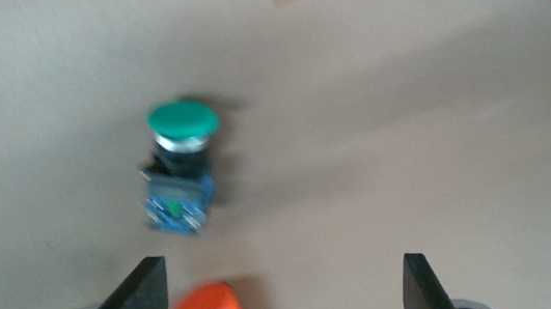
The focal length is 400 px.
Operator: How far am I from the green button at pixel column 180, row 160, measured at the fingertips? Tell me briefly.
Robot: Looks like 102 mm.
